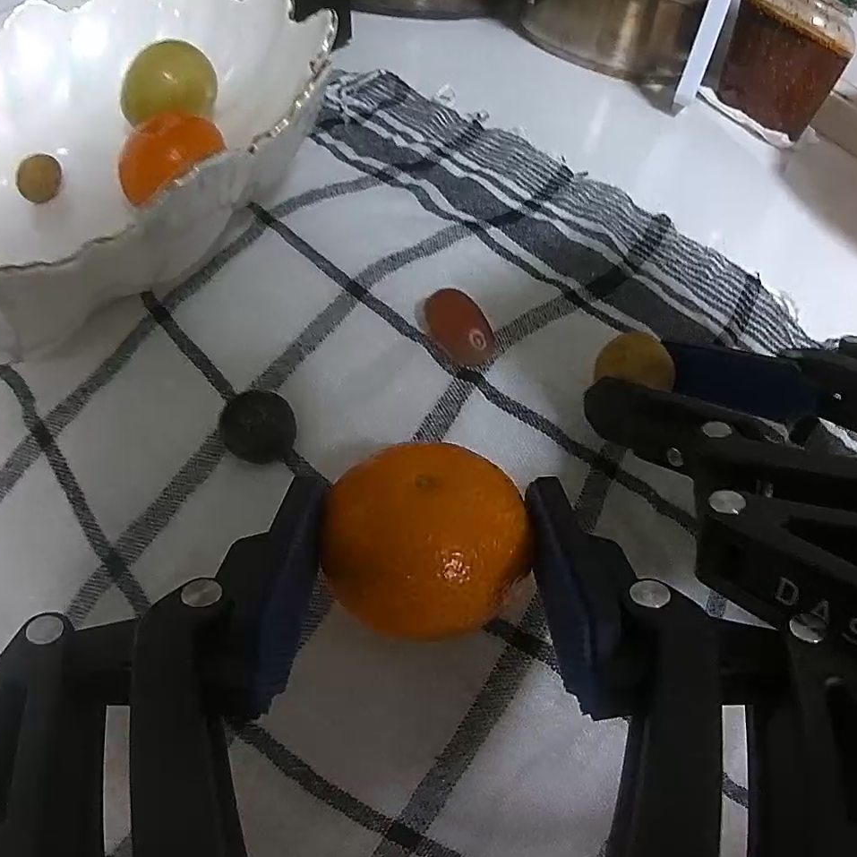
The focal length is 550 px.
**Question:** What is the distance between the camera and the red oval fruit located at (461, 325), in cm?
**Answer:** About 17.9 centimeters

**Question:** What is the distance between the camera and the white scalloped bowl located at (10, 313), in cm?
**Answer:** About 10.9 centimeters

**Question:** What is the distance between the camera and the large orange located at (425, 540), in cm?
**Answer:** About 9.8 centimeters

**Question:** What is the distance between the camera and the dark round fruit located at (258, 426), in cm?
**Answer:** About 14.7 centimeters

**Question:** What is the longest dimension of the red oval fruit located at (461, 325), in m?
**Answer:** About 0.030 meters

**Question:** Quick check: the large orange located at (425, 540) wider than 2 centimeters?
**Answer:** Yep

